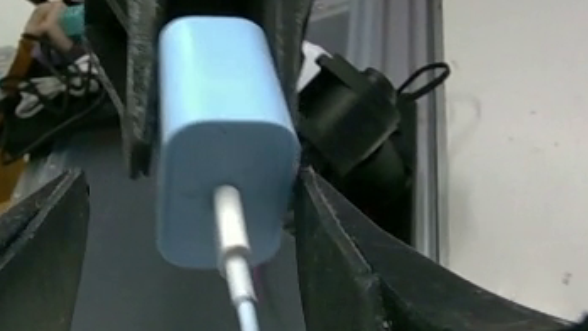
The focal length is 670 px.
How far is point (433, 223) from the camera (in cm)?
55.4
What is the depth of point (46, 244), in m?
0.11
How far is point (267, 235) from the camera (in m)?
0.14
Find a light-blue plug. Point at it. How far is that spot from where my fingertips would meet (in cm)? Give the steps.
Where the fingertips would meet: at (188, 183), depth: about 14.9 cm
Light-blue plug: at (227, 125), depth: about 12.8 cm
Forward = object depth - fingertip depth = 12.8 - 14.9 = -2.1 cm
Right of the fingertips: about 0.8 cm
Down from the fingertips: about -1.4 cm
Total distance = sqrt(forward^2 + right^2 + down^2) = sqrt((-2.1)^2 + 0.8^2 + (-1.4)^2) = 2.6 cm
